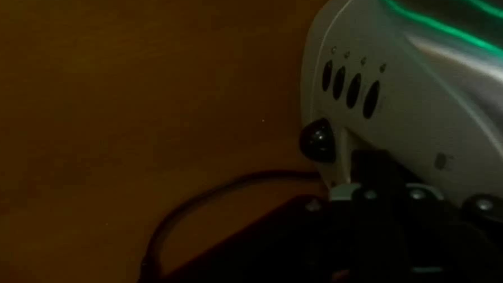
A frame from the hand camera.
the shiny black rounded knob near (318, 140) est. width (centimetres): 2.0
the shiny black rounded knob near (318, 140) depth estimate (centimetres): 21.5
